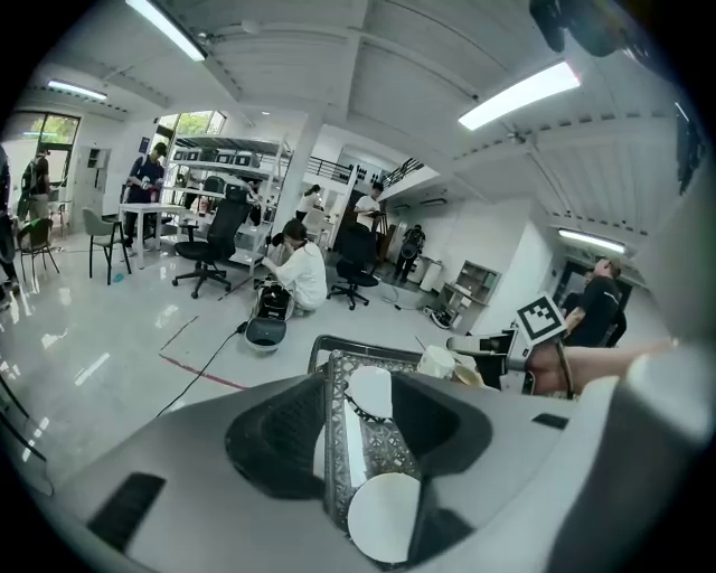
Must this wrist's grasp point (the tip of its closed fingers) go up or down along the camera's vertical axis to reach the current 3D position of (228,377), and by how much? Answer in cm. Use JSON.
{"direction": "down", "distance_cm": 49.6}

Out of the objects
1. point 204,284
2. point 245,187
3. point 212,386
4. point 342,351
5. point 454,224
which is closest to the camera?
point 342,351

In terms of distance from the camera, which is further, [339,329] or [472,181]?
[472,181]

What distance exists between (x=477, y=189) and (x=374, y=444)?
4.00 meters

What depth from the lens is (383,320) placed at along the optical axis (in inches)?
93.00

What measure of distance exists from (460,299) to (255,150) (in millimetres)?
4319

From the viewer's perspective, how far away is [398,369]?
513 mm

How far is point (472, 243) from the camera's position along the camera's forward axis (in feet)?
10.30

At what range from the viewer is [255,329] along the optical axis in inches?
49.87

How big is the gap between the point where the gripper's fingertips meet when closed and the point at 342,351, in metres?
0.42

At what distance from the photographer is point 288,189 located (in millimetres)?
2300

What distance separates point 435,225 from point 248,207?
4.67 metres

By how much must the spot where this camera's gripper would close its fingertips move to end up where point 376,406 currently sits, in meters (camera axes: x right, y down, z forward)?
(0.041, 0.215, 0.231)

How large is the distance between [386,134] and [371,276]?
94.06 inches

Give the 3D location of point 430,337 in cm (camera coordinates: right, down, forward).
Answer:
(111.4, 70.7, 234.1)

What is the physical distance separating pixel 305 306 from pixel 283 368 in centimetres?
68.3

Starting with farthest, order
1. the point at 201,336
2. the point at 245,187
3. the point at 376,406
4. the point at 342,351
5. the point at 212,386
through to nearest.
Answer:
1. the point at 245,187
2. the point at 201,336
3. the point at 212,386
4. the point at 342,351
5. the point at 376,406

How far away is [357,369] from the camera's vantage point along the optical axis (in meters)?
0.43

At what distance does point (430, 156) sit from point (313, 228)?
2476 millimetres

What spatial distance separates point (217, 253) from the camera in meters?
1.49

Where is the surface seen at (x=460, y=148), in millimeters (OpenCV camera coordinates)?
(1647, -2224, 1924)

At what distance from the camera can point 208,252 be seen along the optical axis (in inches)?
54.55

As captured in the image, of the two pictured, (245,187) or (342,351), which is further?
(245,187)

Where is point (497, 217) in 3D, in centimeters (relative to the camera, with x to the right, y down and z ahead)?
(278.5, -142.1, 258.6)

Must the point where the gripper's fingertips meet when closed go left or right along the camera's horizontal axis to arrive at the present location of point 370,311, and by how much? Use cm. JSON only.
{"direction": "right", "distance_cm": 22.6}

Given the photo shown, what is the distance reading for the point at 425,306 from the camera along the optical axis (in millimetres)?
3421

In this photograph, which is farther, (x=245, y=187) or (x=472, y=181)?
(x=472, y=181)
